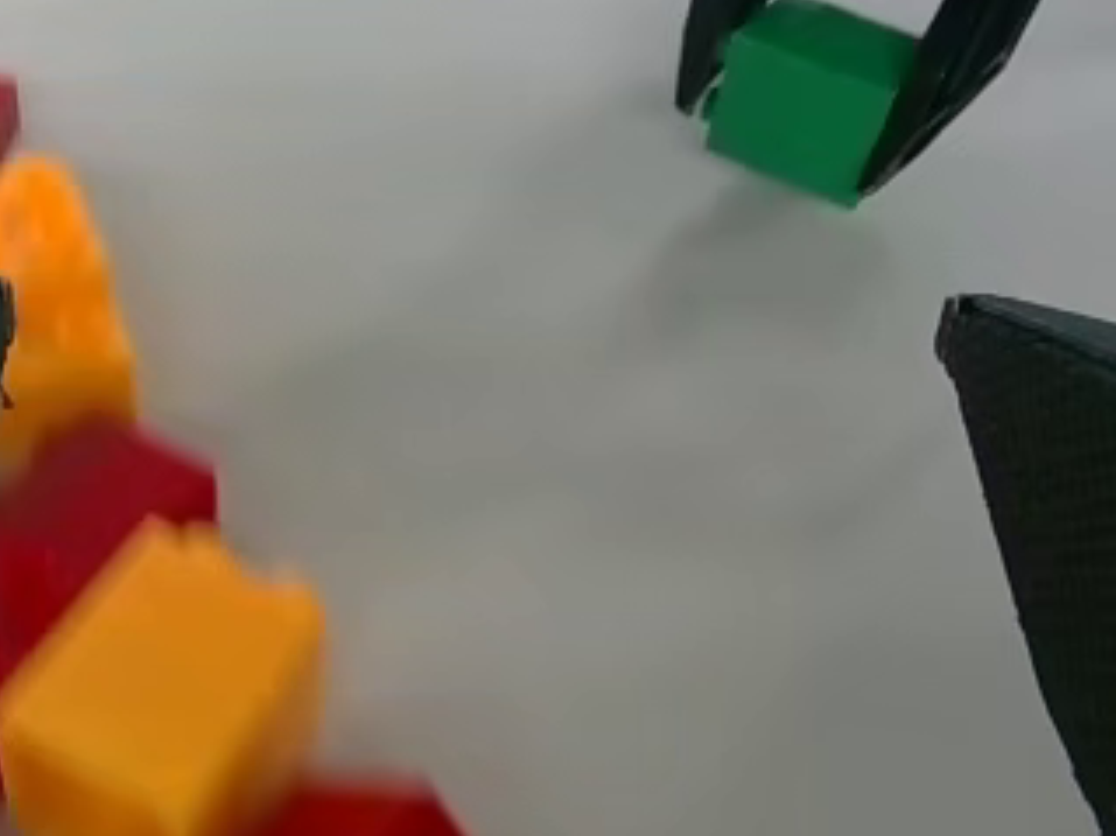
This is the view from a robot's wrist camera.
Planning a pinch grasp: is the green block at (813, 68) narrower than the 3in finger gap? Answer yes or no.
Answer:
Yes
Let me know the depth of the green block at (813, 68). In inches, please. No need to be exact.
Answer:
13in
